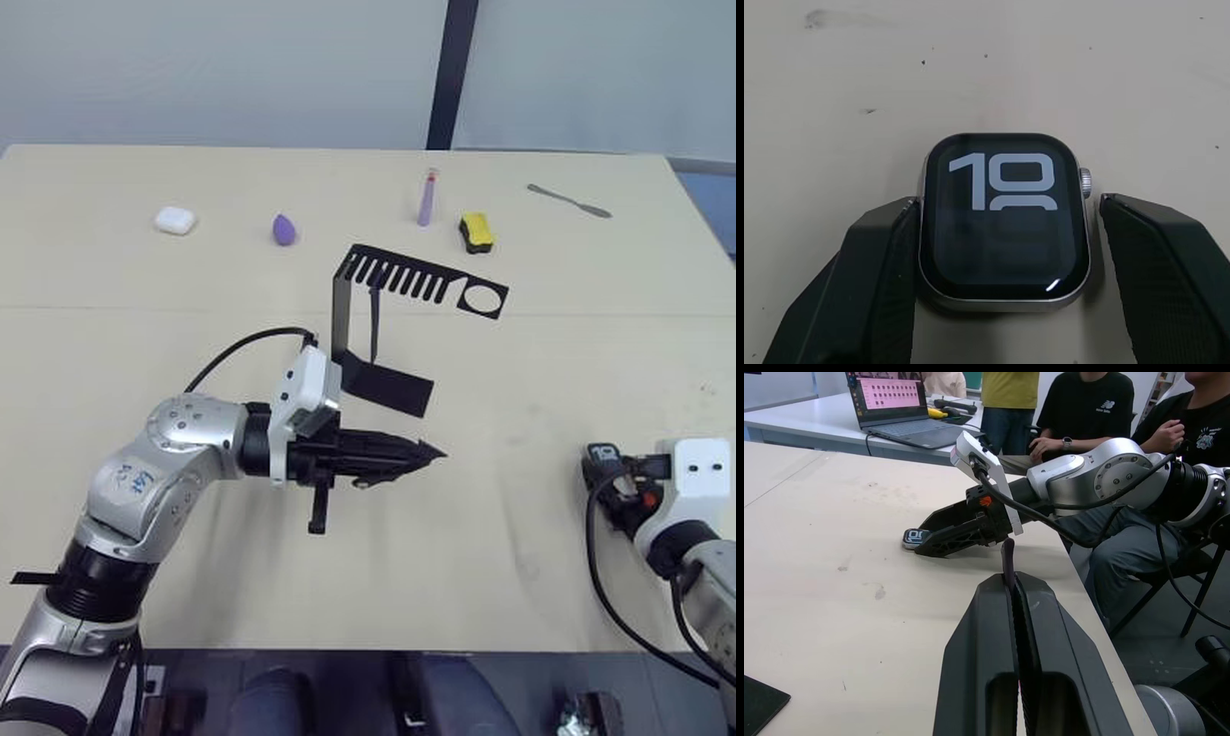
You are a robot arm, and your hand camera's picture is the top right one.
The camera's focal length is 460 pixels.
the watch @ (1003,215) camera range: 9.2 centimeters
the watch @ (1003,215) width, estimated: 3.3 centimeters
